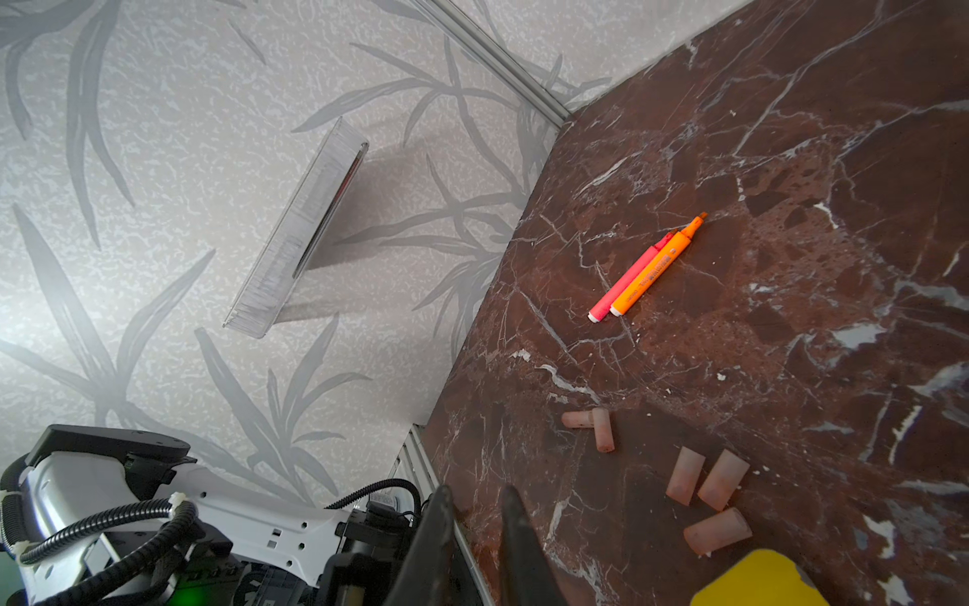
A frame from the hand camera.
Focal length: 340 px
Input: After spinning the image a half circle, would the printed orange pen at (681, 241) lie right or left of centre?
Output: Left
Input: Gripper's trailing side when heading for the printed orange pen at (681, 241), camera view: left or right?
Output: Left
